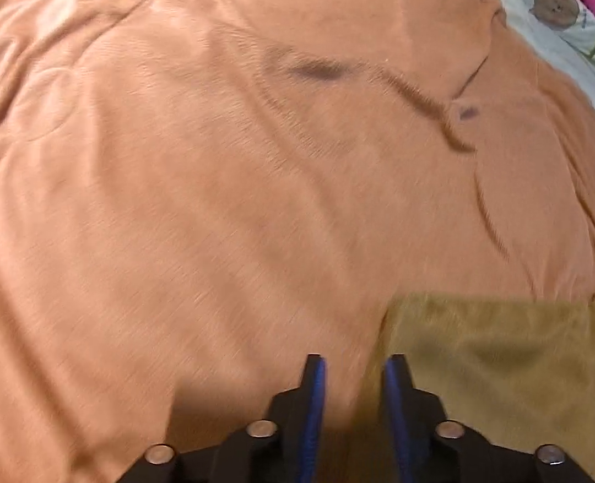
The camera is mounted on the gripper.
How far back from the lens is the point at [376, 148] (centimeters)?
16.4 centimeters
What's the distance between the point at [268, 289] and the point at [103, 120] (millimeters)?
117 millimeters
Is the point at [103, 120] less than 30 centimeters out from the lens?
yes
